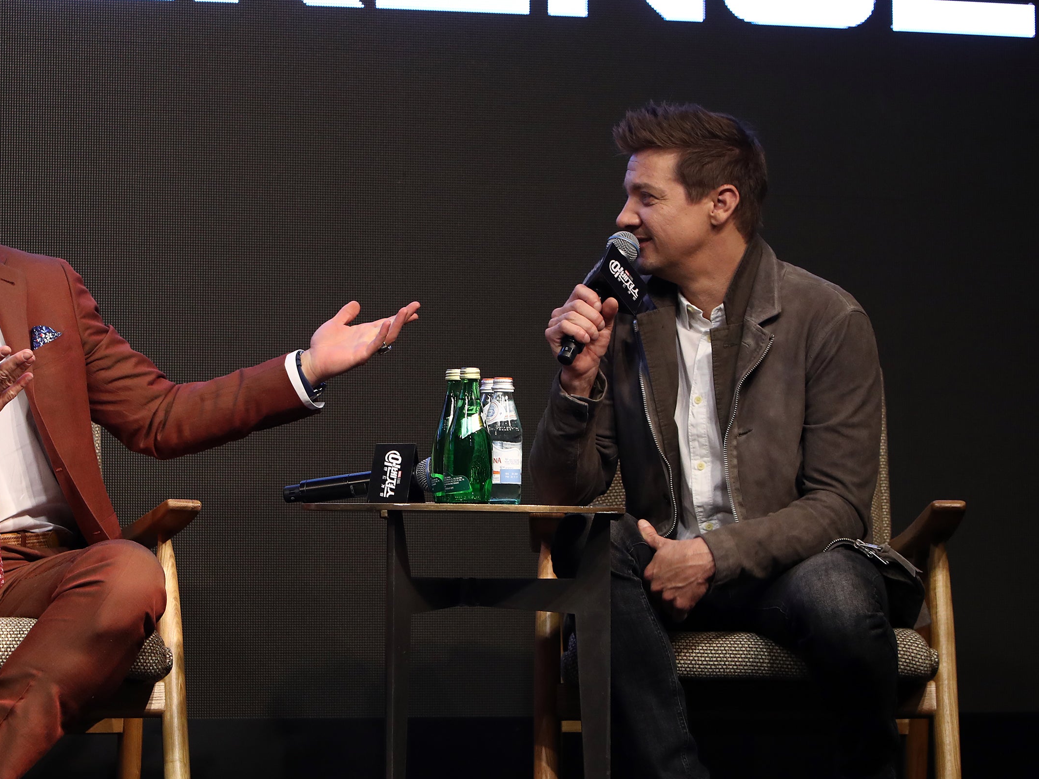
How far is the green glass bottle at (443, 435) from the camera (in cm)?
459.0
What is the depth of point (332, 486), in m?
4.699
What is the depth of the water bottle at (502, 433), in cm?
442.6
